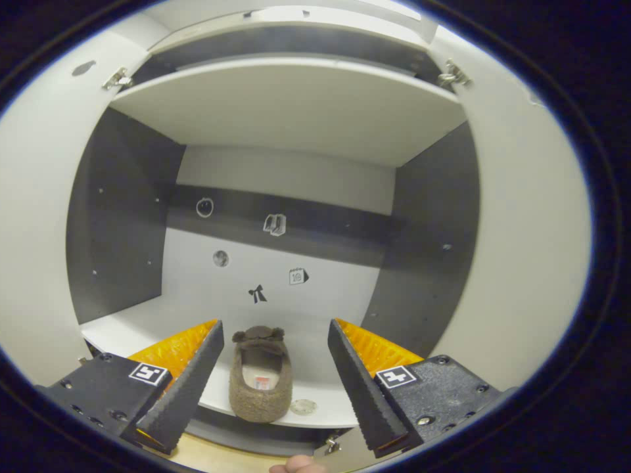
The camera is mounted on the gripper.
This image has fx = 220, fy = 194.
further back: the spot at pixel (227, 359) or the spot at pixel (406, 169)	The spot at pixel (406, 169)
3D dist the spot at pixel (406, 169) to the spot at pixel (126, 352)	57.8 cm
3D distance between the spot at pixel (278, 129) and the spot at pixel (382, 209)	24.9 cm
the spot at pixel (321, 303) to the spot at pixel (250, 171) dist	33.1 cm
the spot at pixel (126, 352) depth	16.8 cm
